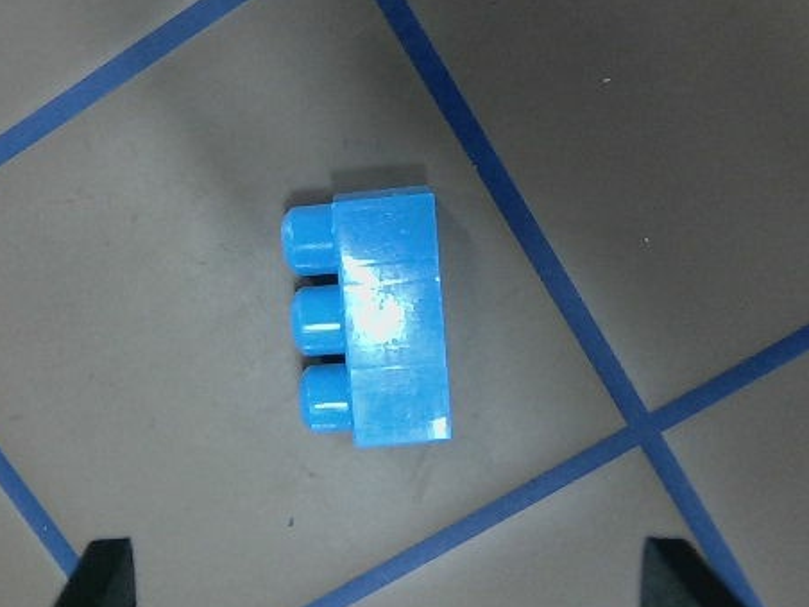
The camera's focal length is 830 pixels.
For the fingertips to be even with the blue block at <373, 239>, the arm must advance 5 in.
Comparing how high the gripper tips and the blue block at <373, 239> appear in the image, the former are lower.
